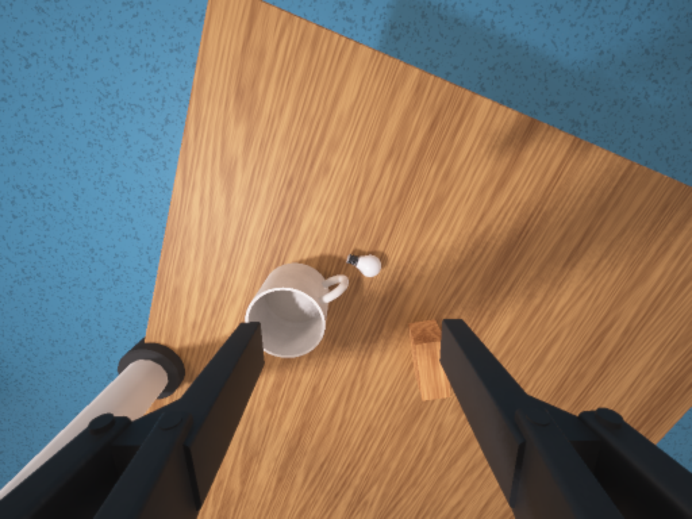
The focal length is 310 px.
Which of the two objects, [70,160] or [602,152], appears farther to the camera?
[70,160]

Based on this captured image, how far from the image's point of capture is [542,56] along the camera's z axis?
85.9 cm

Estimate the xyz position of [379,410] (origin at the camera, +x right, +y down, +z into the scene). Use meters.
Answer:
(0.053, 0.241, 0.500)

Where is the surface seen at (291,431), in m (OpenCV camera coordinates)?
(-0.090, 0.285, 0.517)

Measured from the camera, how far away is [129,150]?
94.9 cm

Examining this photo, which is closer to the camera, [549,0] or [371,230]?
[371,230]

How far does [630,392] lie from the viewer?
0.485m

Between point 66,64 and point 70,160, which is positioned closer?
point 66,64

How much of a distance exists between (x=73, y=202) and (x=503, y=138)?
48.55 inches

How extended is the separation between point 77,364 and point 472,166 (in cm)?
153.5

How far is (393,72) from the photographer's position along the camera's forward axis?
0.346 meters

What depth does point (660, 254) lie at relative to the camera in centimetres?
41.2

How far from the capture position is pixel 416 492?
56.0 cm

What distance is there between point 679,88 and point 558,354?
3.201 feet

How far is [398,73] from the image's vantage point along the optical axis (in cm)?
34.7

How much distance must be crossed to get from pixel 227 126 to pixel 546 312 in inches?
19.16

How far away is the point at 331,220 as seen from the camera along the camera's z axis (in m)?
0.401
